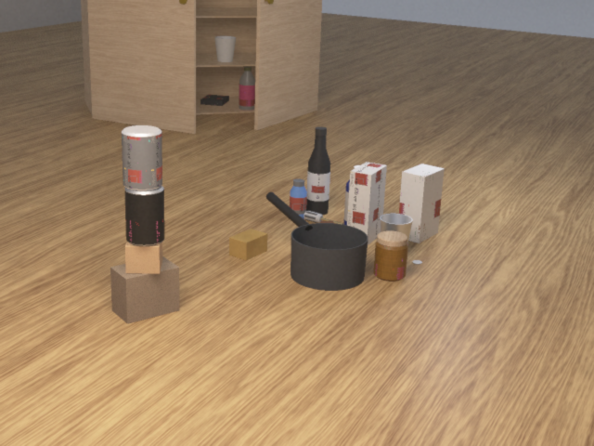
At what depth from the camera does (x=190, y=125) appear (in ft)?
10.31

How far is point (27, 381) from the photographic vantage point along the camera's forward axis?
1.51m

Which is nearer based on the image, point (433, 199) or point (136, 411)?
point (136, 411)

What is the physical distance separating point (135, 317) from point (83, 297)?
164mm

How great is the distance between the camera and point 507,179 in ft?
9.05

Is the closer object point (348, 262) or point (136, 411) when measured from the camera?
point (136, 411)

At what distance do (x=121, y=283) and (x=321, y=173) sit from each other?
778mm

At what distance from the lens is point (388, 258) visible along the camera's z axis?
1950mm

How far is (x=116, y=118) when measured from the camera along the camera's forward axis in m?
3.26

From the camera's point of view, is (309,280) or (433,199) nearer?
(309,280)

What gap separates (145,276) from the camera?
171.9 centimetres

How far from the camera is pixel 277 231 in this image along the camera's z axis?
2246 millimetres

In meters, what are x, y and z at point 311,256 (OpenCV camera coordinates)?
(0.031, 0.072, 1.896)

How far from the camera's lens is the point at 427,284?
1963mm

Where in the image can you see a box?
[421,200]

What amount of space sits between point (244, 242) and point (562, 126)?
1892 mm

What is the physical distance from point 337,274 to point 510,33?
4.63 meters

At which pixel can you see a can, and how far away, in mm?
(142,158), 1639 mm

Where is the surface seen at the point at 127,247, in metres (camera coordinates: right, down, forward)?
(-0.323, 0.047, 1.701)
